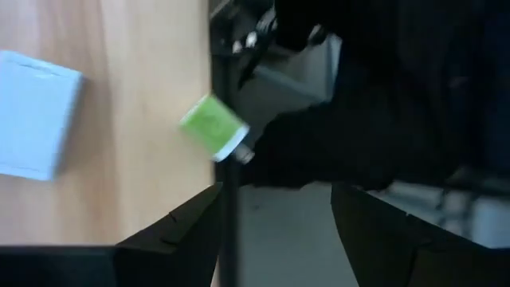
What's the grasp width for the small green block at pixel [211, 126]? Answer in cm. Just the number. 4
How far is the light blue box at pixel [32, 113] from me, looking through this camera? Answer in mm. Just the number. 129
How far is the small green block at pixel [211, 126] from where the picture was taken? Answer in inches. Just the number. 6
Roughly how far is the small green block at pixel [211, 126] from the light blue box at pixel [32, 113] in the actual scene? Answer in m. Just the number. 0.09
